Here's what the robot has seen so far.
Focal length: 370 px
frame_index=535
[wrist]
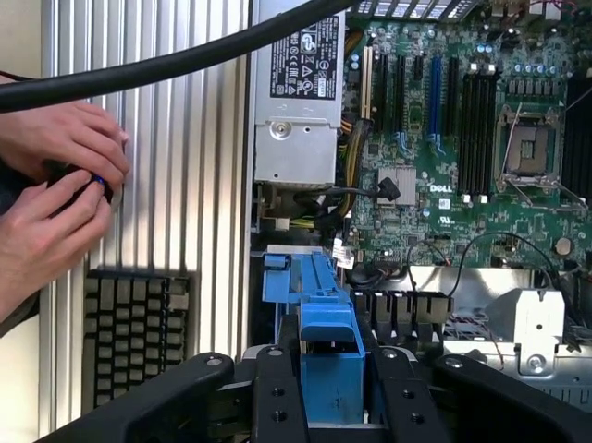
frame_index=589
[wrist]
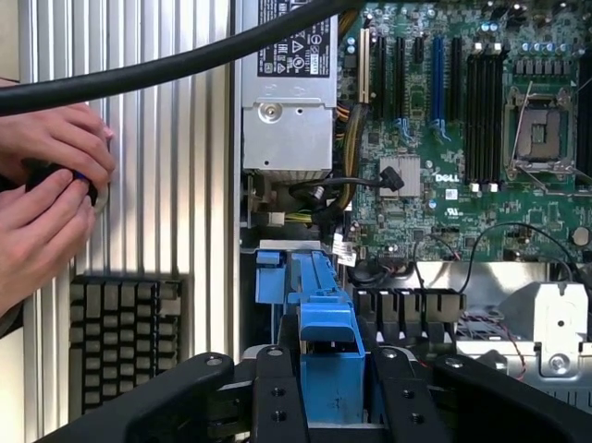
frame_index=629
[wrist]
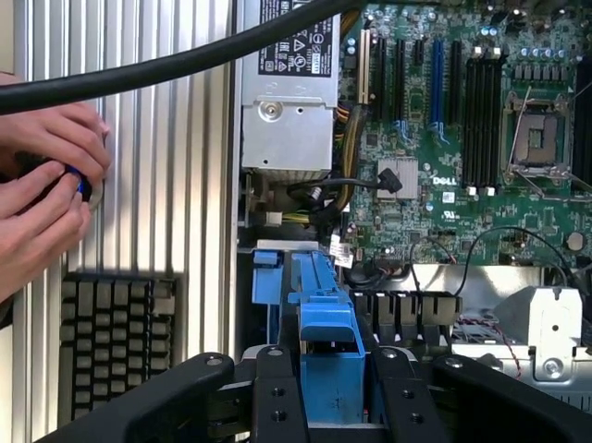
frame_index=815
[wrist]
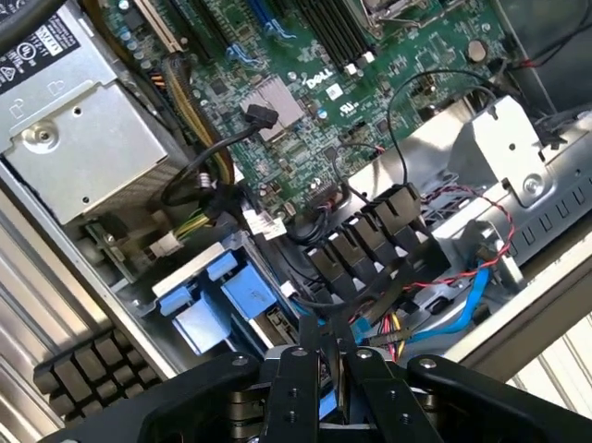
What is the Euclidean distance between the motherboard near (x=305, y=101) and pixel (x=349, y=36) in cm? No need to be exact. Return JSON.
{"value_cm": 7}

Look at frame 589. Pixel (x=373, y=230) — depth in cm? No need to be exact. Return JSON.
{"value_cm": 41}

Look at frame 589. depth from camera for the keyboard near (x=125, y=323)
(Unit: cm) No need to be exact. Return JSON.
{"value_cm": 39}

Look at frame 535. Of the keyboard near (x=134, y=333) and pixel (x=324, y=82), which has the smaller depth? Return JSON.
{"value": "pixel (x=324, y=82)"}

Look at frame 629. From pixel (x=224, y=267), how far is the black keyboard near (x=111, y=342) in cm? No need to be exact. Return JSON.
{"value_cm": 15}

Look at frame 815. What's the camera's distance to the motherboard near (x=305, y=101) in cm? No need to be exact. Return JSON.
{"value_cm": 34}

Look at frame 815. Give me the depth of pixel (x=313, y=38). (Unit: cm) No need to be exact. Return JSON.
{"value_cm": 34}

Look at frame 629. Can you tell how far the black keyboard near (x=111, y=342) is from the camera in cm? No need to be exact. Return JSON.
{"value_cm": 39}

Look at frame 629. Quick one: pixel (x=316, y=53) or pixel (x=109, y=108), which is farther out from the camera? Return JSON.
{"value": "pixel (x=109, y=108)"}

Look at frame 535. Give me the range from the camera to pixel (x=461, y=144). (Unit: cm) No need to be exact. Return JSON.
{"value_cm": 43}

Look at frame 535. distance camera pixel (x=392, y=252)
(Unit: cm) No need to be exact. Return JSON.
{"value_cm": 44}

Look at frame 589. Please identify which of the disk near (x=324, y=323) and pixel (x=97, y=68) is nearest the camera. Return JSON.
{"value": "disk near (x=324, y=323)"}

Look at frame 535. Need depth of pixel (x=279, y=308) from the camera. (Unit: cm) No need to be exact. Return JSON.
{"value_cm": 32}

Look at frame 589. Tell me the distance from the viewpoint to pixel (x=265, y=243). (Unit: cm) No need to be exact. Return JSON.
{"value_cm": 26}

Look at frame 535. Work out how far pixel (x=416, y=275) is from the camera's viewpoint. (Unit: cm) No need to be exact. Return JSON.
{"value_cm": 45}

